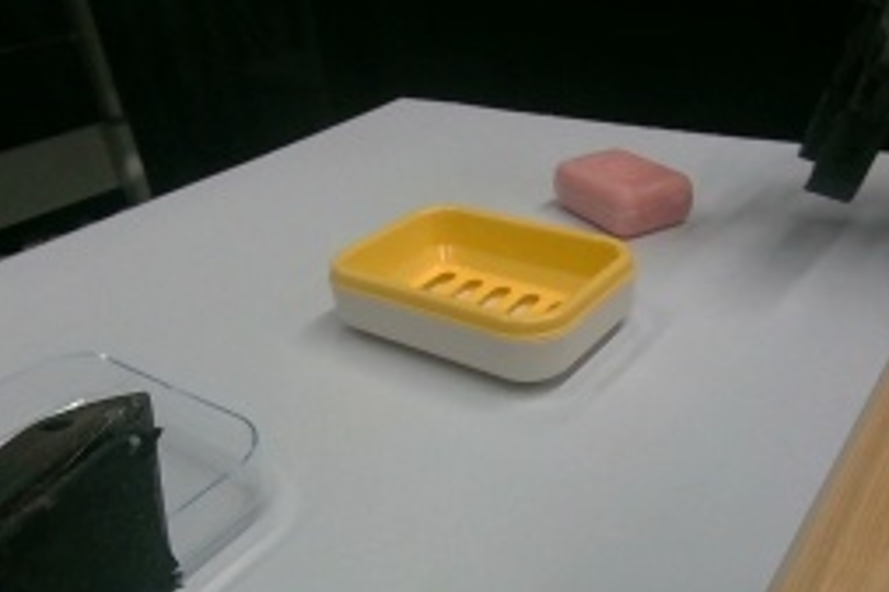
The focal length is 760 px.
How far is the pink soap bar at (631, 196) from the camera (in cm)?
46.6
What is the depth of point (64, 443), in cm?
7.6
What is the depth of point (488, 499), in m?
0.273
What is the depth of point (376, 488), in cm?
28.3
